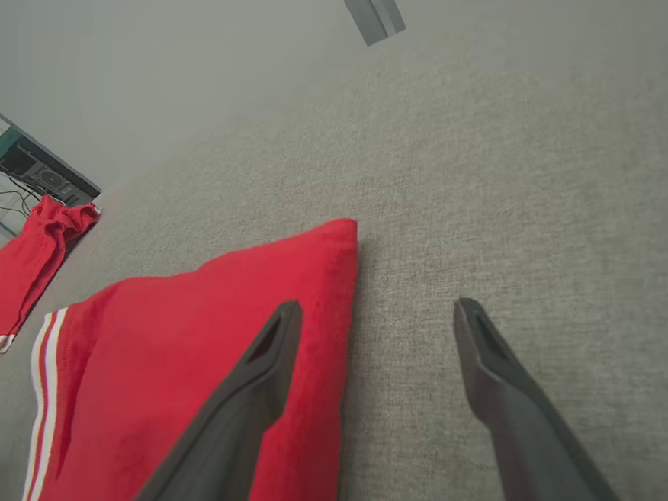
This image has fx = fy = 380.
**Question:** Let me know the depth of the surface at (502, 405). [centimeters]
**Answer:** 6.9

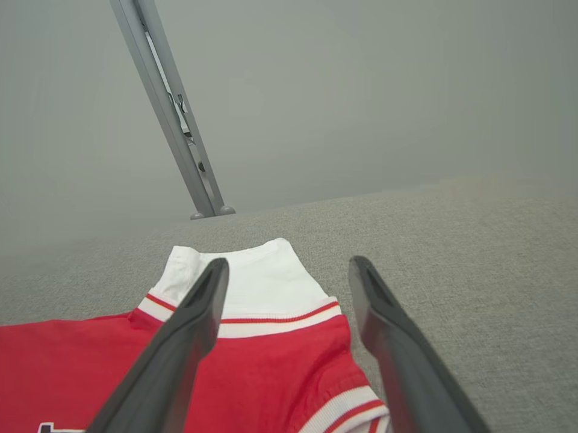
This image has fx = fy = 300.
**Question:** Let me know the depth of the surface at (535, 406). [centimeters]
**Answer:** 14.4

